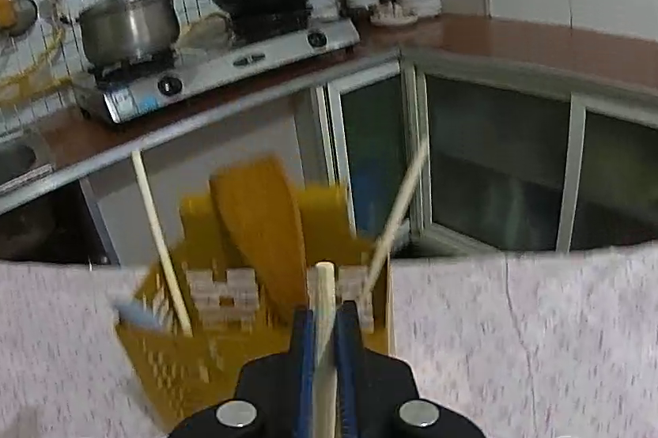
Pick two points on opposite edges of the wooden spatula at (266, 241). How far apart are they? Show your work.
True size ≈ 4.0 cm
Endpoints: (240, 253), (300, 228)
Size in pixels = √((300 - 240)² + (253 - 228)²) = 65 px
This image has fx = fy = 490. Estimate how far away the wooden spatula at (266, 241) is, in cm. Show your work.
Depth = focal length · true size / size in pixels = 490 · 4.0 / 65 = 30.2 cm
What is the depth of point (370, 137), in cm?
135.5
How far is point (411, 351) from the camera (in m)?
0.370
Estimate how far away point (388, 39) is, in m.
1.426
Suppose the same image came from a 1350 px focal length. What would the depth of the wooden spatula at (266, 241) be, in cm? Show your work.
Depth = focal length · true size / size in pixels = 1350 · 4.0 / 65 = 83.1 cm
